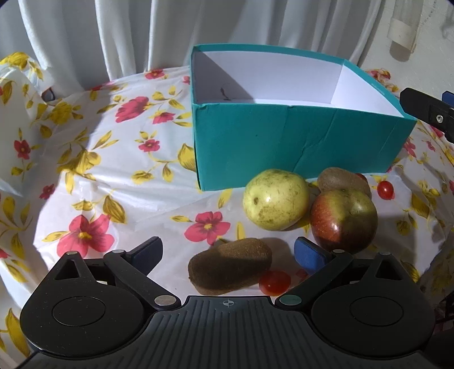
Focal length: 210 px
the spot where the kiwi near (234,265) is: what camera-relative move (left/right, up/down, forward/back) gets the apple near (276,195) there?
(1) right by 3.6 cm, down by 5.2 cm, back by 2.3 cm (2) left by 3.6 cm, up by 5.2 cm, back by 2.3 cm (3) right by 3.6 cm, up by 5.2 cm, back by 2.3 cm (4) left by 3.6 cm, down by 5.2 cm, back by 2.3 cm

(4) left by 3.6 cm, down by 5.2 cm, back by 2.3 cm

Does the apple have a width larger than 9.5 cm?
(1) Yes (2) No

(2) No

Does the kiwi need to move down or up in the image so that it reaches the teal box near (301,111)?
(1) up (2) down

(1) up

